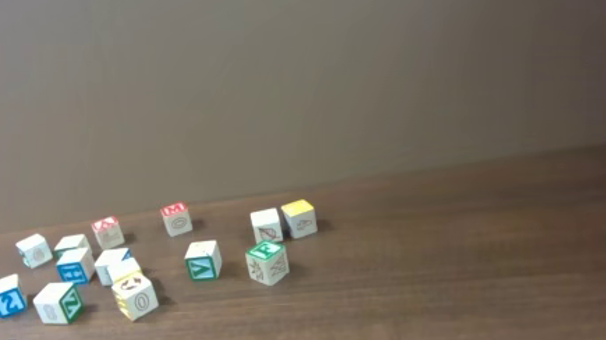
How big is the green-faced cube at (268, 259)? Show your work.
True size ≈ 4.2 cm
Opposite edges: (268, 241), (268, 284)
Apparent size = 284 - 241 = 43 px
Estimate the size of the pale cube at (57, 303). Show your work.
True size ≈ 4.4 cm
Opposite edges: (35, 303), (82, 303)
Apparent size = 82 - 35 = 47 px
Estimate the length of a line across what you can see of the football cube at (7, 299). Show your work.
True size ≈ 3.9 cm
Opposite edges: (1, 279), (12, 314)
Apparent size = sqrt((12 - 1)^2 + (314 - 279)^2) = 37 px
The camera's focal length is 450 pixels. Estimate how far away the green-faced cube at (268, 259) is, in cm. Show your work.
Distance from the camera = focal length * true size / apparent size = 450 * 4.2 / 43 = 44.0 cm
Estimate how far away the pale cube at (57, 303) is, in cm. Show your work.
Distance from the camera = focal length * true size / apparent size = 450 * 4.4 / 47 = 42.1 cm
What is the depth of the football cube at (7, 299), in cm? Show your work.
Distance from the camera = focal length * true size / apparent size = 450 * 3.9 / 37 = 47.4 cm
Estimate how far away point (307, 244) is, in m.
0.49
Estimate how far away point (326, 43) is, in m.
0.54
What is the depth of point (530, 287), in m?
0.36
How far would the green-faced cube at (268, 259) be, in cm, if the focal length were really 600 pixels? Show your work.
Distance from the camera = focal length * true size / apparent size = 600 * 4.2 / 43 = 58.6 cm
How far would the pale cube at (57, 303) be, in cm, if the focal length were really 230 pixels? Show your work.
Distance from the camera = focal length * true size / apparent size = 230 * 4.4 / 47 = 21.5 cm
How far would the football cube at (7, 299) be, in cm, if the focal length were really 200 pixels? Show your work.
Distance from the camera = focal length * true size / apparent size = 200 * 3.9 / 37 = 21.1 cm
